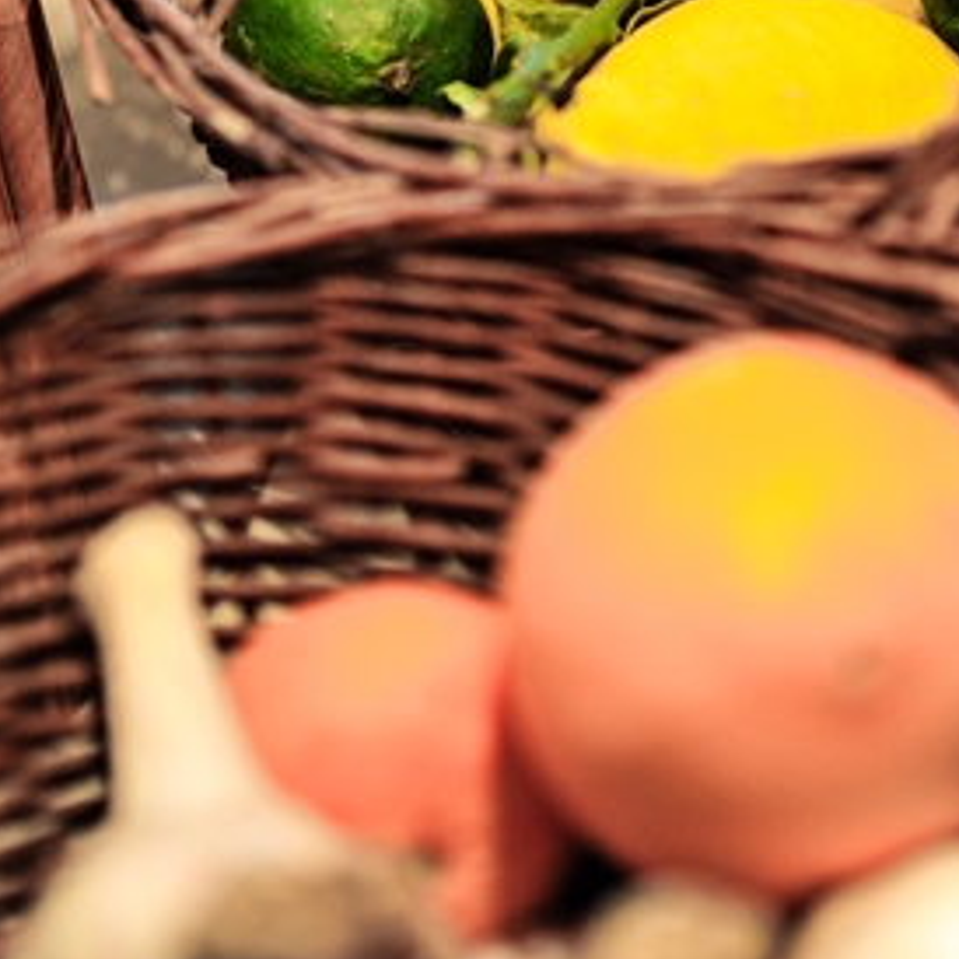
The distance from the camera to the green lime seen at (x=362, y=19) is 24.6 inches.
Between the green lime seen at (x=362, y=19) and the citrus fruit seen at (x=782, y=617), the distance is 6.9 inches.
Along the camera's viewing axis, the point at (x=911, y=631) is 19.1 inches out.
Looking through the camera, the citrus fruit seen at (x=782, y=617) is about 19.0 inches away.
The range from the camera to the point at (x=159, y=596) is 20.8 inches.
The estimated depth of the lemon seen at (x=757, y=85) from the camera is 23.8 inches.
